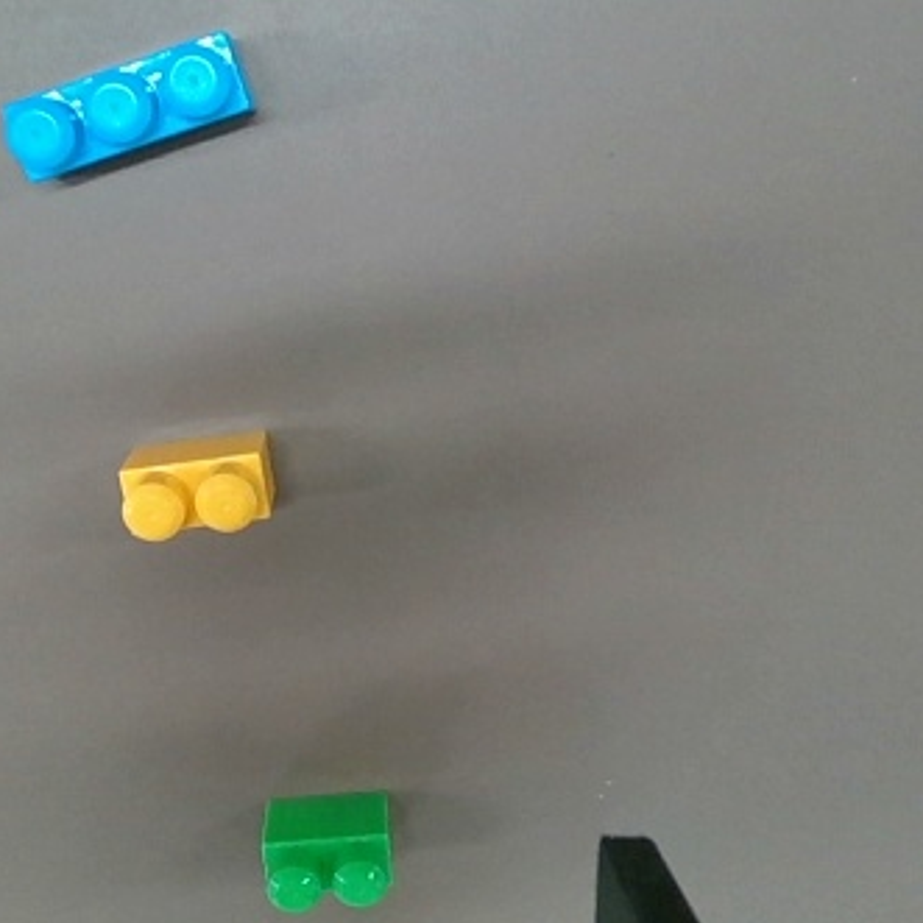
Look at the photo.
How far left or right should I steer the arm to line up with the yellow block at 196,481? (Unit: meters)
left 0.058 meters

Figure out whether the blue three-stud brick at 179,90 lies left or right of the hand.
left

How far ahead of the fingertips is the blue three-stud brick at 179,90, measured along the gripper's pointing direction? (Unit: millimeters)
264 millimeters

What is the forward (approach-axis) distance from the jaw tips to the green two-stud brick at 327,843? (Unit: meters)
0.353 meters

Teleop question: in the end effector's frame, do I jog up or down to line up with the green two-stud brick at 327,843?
down

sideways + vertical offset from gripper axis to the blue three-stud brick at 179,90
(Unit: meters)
left 0.056 meters, up 0.177 meters

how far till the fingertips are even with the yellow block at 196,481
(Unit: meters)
0.309 meters

